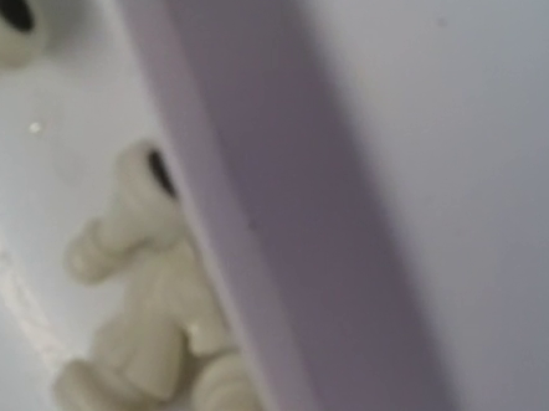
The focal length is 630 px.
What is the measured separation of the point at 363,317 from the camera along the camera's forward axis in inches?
3.76

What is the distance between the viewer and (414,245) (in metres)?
0.094

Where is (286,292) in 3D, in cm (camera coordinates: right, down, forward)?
(0.2, 1.3, 9.5)

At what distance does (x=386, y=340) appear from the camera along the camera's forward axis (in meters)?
0.096

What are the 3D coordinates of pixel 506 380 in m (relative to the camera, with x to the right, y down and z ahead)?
(0.038, 0.028, 0.098)

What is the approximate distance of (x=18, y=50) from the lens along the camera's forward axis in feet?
0.288

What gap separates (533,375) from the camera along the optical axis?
0.098 meters

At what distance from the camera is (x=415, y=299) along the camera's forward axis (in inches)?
3.75

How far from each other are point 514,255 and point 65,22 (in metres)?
0.078

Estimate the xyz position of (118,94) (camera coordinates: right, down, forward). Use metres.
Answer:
(-0.023, -0.017, 0.093)

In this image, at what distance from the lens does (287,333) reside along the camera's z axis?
0.315 feet

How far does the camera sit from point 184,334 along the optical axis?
95 millimetres

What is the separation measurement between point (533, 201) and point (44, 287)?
79 mm

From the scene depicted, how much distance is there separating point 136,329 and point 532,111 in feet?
0.226

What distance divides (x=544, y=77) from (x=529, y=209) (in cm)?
2.0

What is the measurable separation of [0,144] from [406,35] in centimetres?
6.5

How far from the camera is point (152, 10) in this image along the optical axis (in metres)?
0.090
